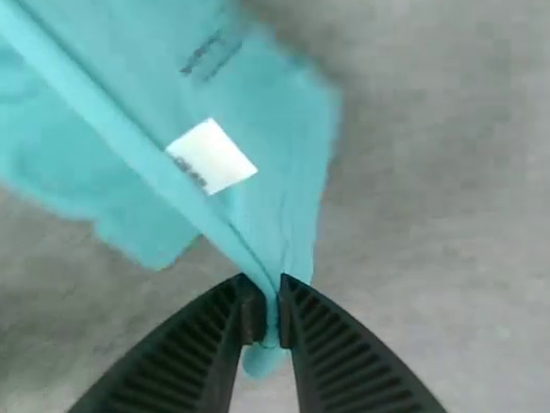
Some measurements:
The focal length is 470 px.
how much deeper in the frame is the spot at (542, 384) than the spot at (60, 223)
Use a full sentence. Taking the spot at (60, 223) as the reference, the spot at (542, 384) is farther away by 103 millimetres.
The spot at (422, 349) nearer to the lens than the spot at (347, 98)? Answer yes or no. No
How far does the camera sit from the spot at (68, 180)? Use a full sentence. The spot at (68, 180) sits 221 millimetres from the camera.
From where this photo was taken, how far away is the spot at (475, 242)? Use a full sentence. In camera coordinates, the spot at (475, 242) has a depth of 296 millimetres.
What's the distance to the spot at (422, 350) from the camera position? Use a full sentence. The depth of the spot at (422, 350) is 312 millimetres.
